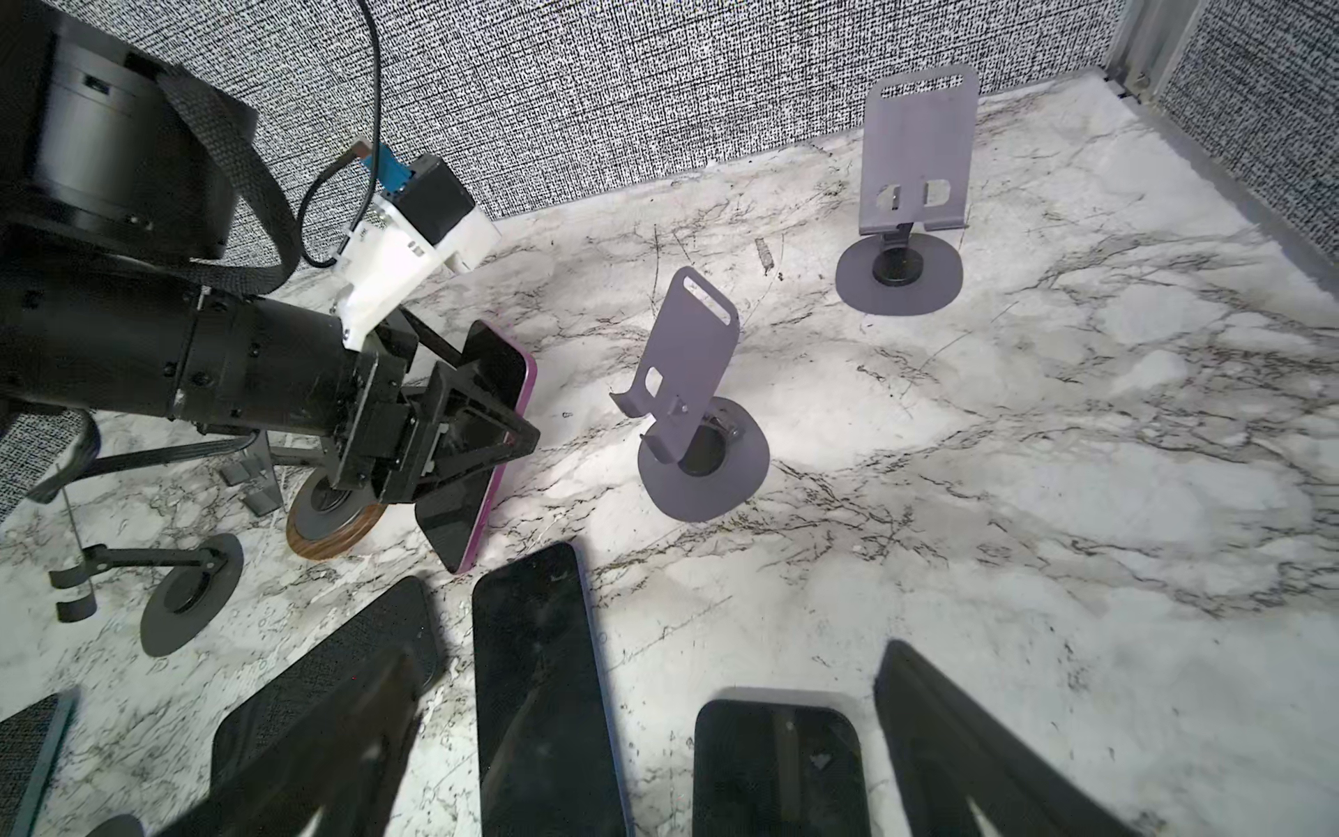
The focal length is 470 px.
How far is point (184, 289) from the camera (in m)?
0.179
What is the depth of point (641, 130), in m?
0.482
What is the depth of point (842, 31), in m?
0.427
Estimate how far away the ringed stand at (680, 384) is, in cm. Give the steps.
Real size ~ 12.5 cm
Edge pixels: (662, 303), (711, 518)
Size in pixels = sqrt((711 - 662)**2 + (518 - 303)**2) = 221 px
Distance = focal length * real size / size in pixels = 470 * 12.5 / 221 = 26.6 cm
